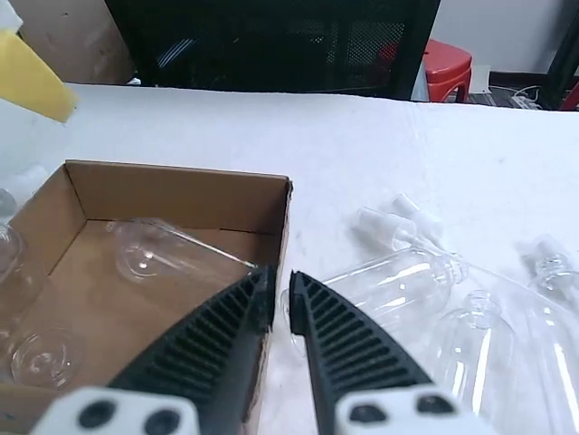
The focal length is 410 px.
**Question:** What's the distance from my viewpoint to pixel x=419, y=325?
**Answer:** 25.1cm

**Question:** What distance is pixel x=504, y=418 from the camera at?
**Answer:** 21.1cm

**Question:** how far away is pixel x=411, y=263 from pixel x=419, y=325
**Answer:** 5.0cm

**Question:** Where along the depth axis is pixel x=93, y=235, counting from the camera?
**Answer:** 30.7cm

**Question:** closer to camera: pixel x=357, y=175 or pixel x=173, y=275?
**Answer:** Pixel x=173, y=275

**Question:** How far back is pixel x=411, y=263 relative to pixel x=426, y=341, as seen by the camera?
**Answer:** 4.4cm

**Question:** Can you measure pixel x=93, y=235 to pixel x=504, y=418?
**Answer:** 28.6cm

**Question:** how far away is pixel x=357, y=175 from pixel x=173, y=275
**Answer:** 17.9cm

